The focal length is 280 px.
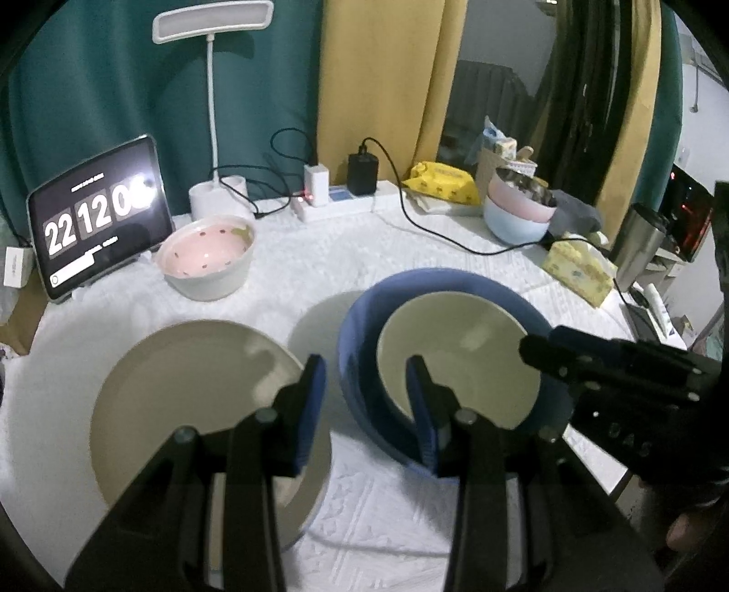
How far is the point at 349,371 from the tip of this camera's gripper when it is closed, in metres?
0.03

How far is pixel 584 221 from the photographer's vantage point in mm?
413

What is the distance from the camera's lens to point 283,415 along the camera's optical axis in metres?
0.08

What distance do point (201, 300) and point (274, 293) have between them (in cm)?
8.7

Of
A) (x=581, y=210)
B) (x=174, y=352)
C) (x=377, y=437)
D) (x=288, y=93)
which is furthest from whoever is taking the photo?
(x=581, y=210)

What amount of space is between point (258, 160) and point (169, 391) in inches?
14.57

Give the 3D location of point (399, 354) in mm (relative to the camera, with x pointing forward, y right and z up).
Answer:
(193, 26, -42)

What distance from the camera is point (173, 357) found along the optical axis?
19.8cm

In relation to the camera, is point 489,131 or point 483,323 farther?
point 489,131

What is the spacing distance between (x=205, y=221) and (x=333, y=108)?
0.26m

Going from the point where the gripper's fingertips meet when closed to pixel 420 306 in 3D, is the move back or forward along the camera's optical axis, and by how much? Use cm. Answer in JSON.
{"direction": "forward", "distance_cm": 7.7}

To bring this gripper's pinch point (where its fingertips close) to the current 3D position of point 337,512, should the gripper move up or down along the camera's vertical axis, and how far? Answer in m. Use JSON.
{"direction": "down", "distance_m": 0.117}

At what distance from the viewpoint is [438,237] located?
0.41m

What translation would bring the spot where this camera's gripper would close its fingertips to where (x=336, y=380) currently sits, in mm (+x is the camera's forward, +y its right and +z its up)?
(102, -22, -39)

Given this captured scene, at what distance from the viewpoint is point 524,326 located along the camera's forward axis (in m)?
0.20

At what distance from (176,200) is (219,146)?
0.13m

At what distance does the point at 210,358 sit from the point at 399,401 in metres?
0.16

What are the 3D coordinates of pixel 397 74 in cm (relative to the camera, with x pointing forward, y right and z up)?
(34.1, 5.4, 34.7)

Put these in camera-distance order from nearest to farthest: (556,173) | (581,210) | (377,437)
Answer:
1. (377,437)
2. (581,210)
3. (556,173)

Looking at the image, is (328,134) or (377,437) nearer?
(377,437)

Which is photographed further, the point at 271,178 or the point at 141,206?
the point at 271,178

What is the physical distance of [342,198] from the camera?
1.416 feet

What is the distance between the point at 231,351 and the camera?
21.2 cm

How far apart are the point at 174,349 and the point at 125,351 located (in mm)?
91

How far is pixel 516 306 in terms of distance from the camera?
20.6 centimetres

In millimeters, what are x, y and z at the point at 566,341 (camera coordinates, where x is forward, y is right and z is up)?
(137, 124, -29)

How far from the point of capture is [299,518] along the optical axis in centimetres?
12.0
